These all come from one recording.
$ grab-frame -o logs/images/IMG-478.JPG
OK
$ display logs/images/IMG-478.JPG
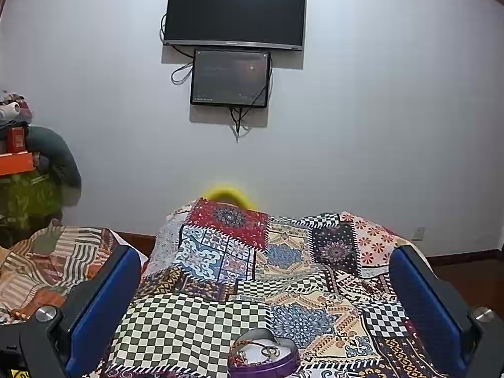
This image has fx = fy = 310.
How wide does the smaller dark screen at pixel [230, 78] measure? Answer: Just about 0.40 meters.
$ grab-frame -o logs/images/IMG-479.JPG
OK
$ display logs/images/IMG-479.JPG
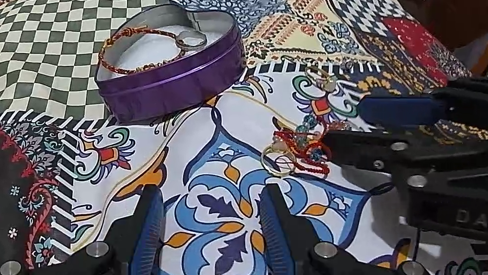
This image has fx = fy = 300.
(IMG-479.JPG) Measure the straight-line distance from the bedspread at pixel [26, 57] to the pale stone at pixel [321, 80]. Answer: approx 0.24 meters
